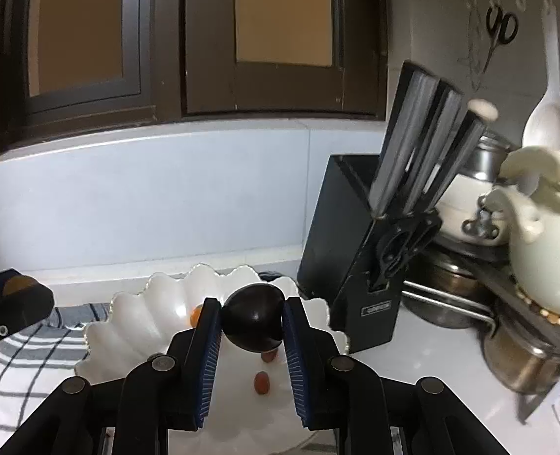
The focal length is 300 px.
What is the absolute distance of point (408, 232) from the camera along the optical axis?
260 mm

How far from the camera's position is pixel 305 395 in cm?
7.2

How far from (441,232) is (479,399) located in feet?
0.75

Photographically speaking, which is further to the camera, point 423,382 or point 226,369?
point 226,369

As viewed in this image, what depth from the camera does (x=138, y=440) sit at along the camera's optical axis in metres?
0.05

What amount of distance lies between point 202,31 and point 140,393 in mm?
456

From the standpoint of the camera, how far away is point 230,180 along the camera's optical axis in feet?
1.37

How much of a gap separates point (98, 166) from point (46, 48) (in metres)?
0.30

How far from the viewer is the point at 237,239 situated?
462 mm

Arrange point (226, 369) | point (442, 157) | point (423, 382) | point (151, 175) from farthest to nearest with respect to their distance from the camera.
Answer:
point (151, 175), point (226, 369), point (442, 157), point (423, 382)

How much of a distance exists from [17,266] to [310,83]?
22.67 inches

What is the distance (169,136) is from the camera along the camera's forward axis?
0.36 m

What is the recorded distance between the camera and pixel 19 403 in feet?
0.71

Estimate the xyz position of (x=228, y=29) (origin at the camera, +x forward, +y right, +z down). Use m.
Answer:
(0.379, -0.070, -0.296)

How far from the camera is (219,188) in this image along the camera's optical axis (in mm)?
418

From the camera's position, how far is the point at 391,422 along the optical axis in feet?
0.22

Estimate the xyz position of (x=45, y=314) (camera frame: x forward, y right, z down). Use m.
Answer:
(0.113, -0.114, 0.044)

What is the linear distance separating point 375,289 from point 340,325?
0.06 meters

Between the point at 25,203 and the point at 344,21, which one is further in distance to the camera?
the point at 344,21

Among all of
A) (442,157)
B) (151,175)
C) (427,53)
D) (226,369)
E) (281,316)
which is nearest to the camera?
(281,316)

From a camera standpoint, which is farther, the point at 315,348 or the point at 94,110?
the point at 94,110

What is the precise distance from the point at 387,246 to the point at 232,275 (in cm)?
22.5

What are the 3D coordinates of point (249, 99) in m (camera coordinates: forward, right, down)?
(0.438, -0.045, -0.196)
